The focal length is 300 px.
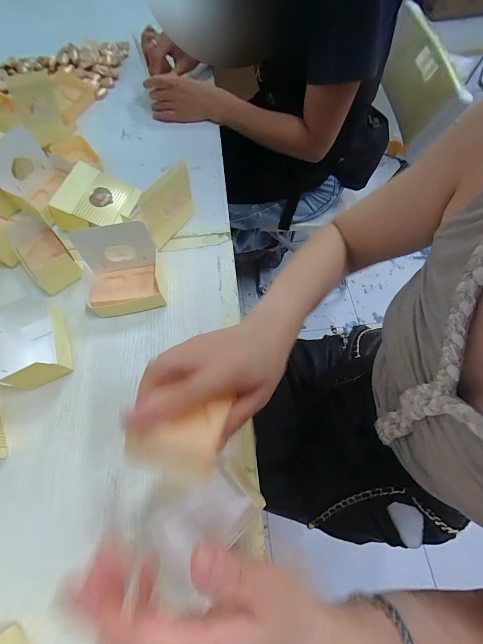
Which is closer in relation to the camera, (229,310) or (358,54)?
(229,310)

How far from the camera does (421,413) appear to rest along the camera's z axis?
0.260 meters

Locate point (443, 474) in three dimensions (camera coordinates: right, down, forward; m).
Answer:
(0.177, 0.134, 0.259)

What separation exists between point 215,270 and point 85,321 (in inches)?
7.91

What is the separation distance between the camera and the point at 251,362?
8.95 inches

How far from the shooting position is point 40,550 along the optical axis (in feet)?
1.036

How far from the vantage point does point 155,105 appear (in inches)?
24.76

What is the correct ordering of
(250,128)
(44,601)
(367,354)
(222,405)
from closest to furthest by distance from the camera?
(222,405)
(44,601)
(367,354)
(250,128)

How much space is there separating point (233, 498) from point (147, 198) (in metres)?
0.387

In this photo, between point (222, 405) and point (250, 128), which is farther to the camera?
point (250, 128)

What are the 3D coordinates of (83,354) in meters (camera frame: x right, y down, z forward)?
(-0.214, 0.044, 0.402)

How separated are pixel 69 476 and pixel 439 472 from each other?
1.276 ft

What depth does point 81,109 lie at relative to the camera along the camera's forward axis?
0.657 meters

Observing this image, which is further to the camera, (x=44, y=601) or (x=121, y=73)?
(x=121, y=73)

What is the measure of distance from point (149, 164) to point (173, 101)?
0.494ft

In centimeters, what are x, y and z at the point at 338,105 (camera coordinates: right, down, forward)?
(17.2, -38.4, 52.3)

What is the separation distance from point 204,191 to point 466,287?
0.439 metres

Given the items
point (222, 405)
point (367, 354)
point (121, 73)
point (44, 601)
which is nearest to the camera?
point (222, 405)

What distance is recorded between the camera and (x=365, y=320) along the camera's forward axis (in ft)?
4.002

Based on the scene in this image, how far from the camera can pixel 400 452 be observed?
0.351 meters

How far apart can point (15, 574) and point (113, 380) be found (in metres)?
0.214

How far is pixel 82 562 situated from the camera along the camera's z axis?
0.993ft

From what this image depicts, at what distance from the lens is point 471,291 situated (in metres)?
0.204
